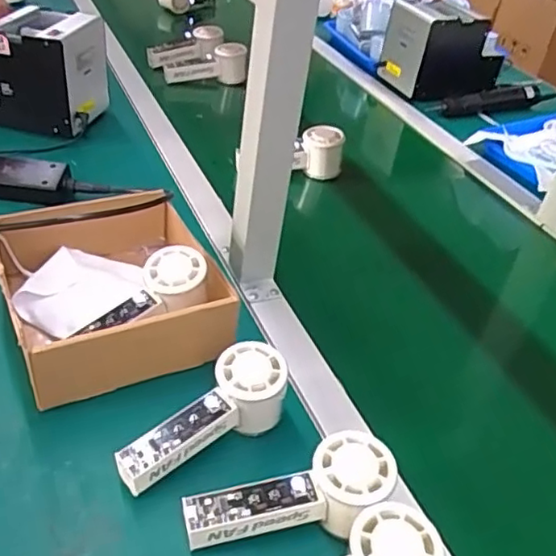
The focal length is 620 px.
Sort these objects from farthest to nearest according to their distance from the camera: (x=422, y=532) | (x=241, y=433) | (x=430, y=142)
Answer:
(x=430, y=142) > (x=241, y=433) > (x=422, y=532)

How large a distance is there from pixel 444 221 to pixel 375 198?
184 millimetres

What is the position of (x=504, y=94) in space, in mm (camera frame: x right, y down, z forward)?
(398, -324, 1108)

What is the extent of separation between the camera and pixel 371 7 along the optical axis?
48.26 inches

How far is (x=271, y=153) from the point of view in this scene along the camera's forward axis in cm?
56.6

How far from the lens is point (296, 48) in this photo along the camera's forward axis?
0.511m

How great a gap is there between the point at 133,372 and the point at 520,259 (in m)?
0.599

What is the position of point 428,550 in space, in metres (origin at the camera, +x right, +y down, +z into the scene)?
(0.094, 0.171, 0.404)

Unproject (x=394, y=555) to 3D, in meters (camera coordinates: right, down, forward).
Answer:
(0.072, 0.172, 0.398)

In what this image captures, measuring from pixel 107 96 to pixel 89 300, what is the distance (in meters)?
0.461

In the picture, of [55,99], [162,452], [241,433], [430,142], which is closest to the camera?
[162,452]

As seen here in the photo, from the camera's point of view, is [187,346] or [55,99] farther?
[55,99]

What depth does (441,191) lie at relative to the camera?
1051 millimetres

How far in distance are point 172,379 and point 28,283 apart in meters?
0.177

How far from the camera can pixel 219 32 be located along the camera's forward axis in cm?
111.4

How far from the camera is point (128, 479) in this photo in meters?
0.452

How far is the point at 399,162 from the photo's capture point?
116.4 centimetres

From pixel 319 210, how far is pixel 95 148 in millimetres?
333

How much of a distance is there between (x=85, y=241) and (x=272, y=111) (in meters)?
0.239

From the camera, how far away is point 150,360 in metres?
0.532

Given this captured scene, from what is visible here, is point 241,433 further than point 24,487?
Yes

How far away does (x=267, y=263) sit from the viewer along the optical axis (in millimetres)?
642

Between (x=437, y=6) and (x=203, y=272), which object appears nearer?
(x=203, y=272)
